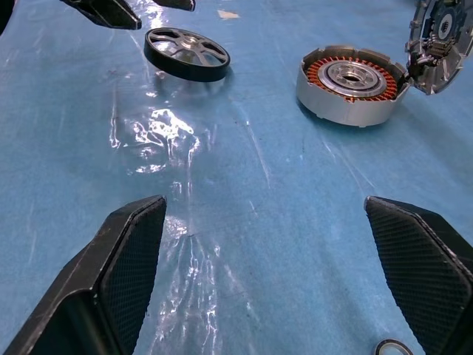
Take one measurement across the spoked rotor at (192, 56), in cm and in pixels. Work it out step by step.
Physical size ≈ 7.8 cm
Edges: (144, 41), (227, 68)
Apparent size = √((227 - 144)² + (68 - 41)²) = 87 px
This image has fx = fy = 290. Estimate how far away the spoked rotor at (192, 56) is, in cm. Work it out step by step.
Distance from the camera = focal length · physical size / apparent size = 290 · 7.8 / 87 = 26.0 cm
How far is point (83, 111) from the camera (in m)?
0.254
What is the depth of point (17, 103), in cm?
25.8
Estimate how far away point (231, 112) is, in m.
0.261
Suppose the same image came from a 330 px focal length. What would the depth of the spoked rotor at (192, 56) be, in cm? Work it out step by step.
Distance from the camera = focal length · physical size / apparent size = 330 · 7.8 / 87 = 29.6 cm
